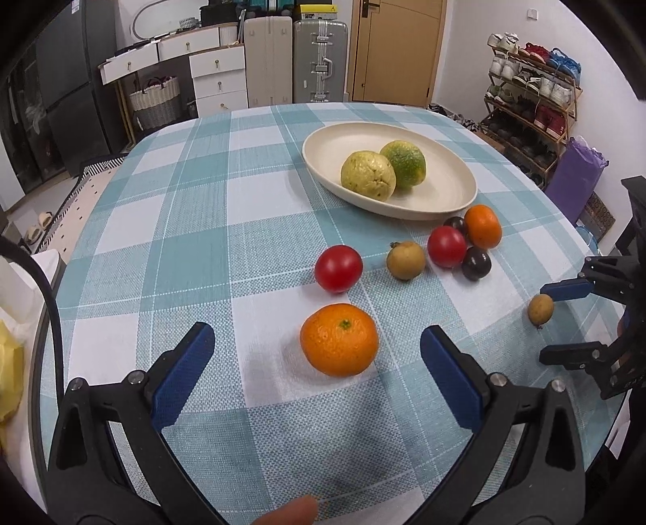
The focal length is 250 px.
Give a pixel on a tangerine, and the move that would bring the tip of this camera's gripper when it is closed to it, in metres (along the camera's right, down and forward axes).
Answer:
(339, 340), offset (0.011, 0.007, -0.018)

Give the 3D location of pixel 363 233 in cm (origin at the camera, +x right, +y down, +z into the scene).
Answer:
(4.3, -1.8, 22.5)

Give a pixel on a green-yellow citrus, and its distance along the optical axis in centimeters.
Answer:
[404,164], 23.2 centimeters

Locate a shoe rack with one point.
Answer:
(533,100)

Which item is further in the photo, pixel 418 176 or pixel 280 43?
pixel 280 43

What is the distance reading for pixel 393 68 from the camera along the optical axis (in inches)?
73.43

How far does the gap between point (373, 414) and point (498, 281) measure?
167 mm

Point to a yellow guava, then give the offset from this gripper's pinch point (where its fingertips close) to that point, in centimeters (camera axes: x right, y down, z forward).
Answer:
(367, 175), offset (4.5, -10.3, 7.6)

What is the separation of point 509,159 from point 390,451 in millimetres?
2090

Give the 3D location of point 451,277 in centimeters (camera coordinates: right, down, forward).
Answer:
(11.6, 2.1, 19.0)

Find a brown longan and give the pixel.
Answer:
(540, 309)

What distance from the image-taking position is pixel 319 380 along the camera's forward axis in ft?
0.440

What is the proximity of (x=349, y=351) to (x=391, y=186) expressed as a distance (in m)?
0.159

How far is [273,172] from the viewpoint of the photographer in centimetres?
28.9

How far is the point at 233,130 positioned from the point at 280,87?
4.681 ft

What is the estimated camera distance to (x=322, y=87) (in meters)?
1.474

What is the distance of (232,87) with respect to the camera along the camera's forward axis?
1382mm

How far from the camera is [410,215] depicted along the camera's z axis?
0.686 feet

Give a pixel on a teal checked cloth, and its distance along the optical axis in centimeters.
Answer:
(202, 242), 20.8 centimeters

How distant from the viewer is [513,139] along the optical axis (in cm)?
123.6

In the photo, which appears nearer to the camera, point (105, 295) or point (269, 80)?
point (105, 295)

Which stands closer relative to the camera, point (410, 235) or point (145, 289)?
point (145, 289)

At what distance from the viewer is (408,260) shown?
0.174 metres
